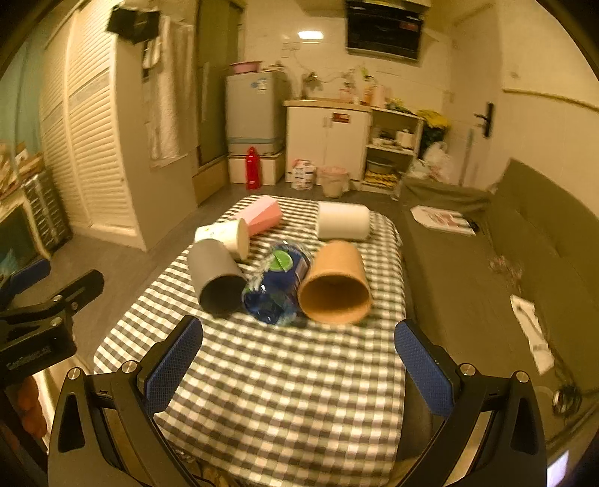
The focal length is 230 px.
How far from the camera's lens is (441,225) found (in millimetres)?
944

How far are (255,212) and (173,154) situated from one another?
1.166 m

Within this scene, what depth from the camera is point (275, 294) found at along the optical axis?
256 millimetres

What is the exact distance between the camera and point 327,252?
11.68 inches

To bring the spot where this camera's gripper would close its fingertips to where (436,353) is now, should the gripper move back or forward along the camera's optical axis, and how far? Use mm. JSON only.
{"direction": "back", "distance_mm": 57}

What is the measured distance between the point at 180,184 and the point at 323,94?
64.03 inches

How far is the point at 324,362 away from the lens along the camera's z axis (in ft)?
0.803

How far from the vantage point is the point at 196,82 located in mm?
1247

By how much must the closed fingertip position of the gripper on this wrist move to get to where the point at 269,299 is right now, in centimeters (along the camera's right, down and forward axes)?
(-3.6, 1.8, 13.0)

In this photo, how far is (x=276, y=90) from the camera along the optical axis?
166.0 centimetres

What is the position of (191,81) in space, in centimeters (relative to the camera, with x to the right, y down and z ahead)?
(-72.8, -113.9, 110.4)

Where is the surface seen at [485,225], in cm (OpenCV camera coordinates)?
(97.9, -13.6, 92.2)

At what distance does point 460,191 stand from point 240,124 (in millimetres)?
1803

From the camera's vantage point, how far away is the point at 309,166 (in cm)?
193.3

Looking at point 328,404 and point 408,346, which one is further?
point 328,404

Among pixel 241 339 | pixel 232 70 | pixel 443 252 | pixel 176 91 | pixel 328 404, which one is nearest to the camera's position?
pixel 328 404

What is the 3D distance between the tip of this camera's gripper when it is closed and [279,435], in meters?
0.150

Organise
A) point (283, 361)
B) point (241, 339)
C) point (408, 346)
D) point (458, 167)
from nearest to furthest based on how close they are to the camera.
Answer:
point (408, 346)
point (283, 361)
point (241, 339)
point (458, 167)

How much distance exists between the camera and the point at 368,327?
0.284m

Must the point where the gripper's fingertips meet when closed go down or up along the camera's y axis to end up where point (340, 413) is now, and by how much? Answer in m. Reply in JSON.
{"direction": "down", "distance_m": 0.130}

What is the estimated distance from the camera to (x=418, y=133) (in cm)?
170.4

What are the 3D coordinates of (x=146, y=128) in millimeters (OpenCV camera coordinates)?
(-874, -701, 967)

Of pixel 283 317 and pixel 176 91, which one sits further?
pixel 176 91

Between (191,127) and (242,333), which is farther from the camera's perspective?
(191,127)

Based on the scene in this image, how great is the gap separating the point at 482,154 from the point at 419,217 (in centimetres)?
85.5

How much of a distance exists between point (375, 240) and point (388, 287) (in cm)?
13.8

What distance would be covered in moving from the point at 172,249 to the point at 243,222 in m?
1.099
